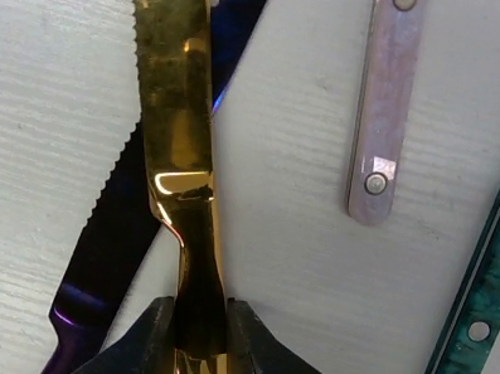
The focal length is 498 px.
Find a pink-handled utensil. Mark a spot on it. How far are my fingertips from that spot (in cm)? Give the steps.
Where the fingertips would meet: at (199, 310), depth ≈ 14.9 cm
Pink-handled utensil: at (392, 80), depth ≈ 12.5 cm
Forward = object depth - fingertip depth = 12.5 - 14.9 = -2.4 cm
Right of the fingertips ≈ 4.9 cm
Down from the fingertips ≈ -6.2 cm
Total distance = √(forward² + right² + down²) = √((-2.4)² + 4.9² + (-6.2)²) = 8.3 cm
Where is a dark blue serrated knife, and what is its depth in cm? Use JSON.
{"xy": [122, 243], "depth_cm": 14.4}
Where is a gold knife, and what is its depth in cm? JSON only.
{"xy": [177, 103], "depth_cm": 12.9}
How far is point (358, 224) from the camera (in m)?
0.141
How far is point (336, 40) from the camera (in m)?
0.128
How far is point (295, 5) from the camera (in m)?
0.126
